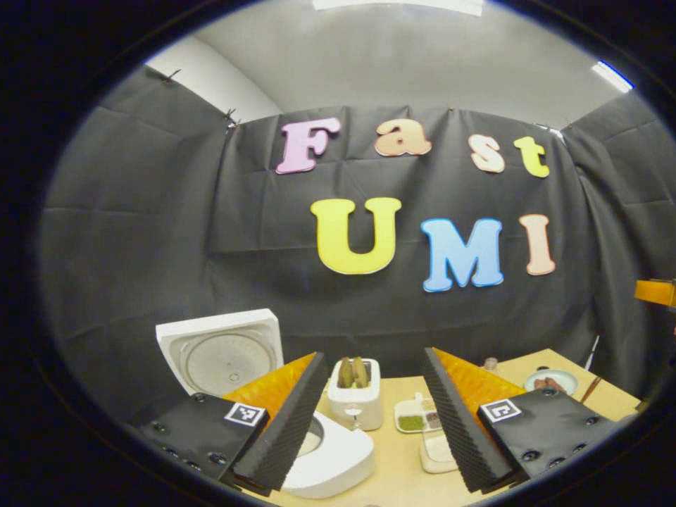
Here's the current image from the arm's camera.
Work out whether the spot at pixel 451,241 or the spot at pixel 248,197 is the more distant one.
spot at pixel 248,197

Q: distance between the spot at pixel 425,177 and the spot at pixel 397,246 (millimeters)? Number only.
359

Checking: how far is the spot at pixel 425,177 from my camera right now (millimeters)? Number only.
832

Determine the distance from the spot at pixel 451,241 to the spot at pixel 556,200. I need it in millimeters. Number only.
700

distance from camera to the spot at pixel 248,139 (millimeters)? Number only.
970

For this image, determine the depth of the spot at pixel 397,246. I need it in millimeters. Number only.
845

In this picture, how far from the camera is the spot at pixel 231,280 (millimeters)? Number only.
929

The spot at pixel 556,200 is how far from the camera (millimeters)? Number only.
693

